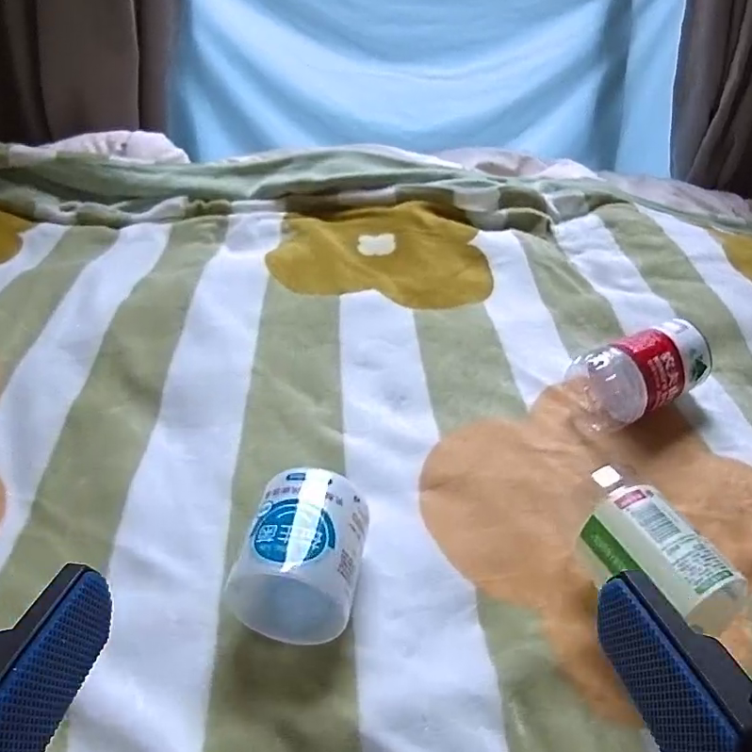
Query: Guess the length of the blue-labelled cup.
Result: Somewhere around 9.3 centimetres.
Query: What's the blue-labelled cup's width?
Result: Roughly 5.7 centimetres.
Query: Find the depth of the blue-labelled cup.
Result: Around 26.6 centimetres.
